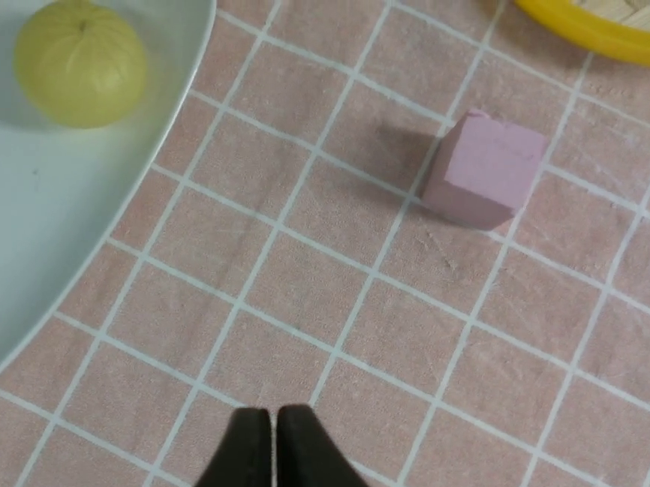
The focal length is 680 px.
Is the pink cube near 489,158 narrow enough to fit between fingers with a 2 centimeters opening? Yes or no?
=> No
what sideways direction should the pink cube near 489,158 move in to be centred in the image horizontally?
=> left
